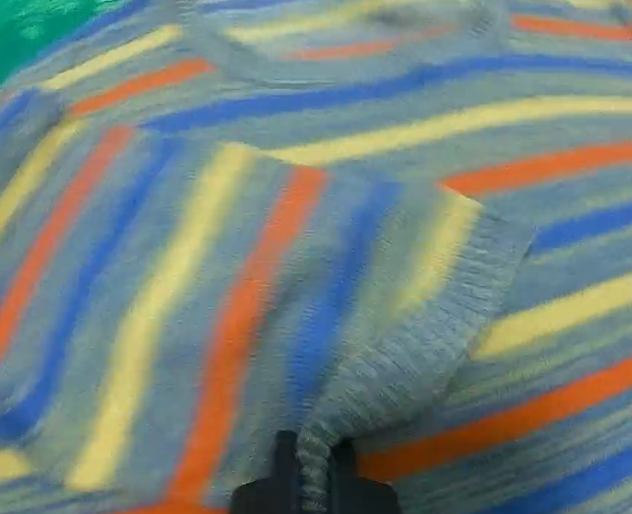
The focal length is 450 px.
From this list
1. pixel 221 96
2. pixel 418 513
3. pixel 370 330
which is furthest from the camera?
pixel 221 96

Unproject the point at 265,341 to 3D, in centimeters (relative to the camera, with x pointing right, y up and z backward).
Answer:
(-1.4, -2.3, -12.3)

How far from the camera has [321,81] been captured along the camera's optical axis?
0.558ft

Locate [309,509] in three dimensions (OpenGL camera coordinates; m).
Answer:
(-0.001, -0.061, -0.098)

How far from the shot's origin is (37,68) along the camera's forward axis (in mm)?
193

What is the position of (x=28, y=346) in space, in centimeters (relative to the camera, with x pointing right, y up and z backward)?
(-9.5, -2.6, -12.6)

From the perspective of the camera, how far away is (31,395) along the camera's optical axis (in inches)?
4.66

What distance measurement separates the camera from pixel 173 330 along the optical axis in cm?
12.5

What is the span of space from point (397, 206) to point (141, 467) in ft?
0.361

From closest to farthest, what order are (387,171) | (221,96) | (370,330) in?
(370,330)
(387,171)
(221,96)

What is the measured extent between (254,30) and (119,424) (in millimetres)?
170

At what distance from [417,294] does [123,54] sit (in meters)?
0.172

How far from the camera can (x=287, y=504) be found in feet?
0.266

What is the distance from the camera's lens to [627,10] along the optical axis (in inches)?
7.42

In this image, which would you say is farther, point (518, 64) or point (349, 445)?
point (518, 64)

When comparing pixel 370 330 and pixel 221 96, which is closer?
pixel 370 330

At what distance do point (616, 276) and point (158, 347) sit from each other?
149mm

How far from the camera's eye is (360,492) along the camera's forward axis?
8.6 centimetres

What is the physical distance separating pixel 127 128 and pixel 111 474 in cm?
12.8

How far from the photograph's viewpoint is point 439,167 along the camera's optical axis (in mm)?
149

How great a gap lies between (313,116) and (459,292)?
82 millimetres

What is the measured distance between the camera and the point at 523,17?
0.611 feet
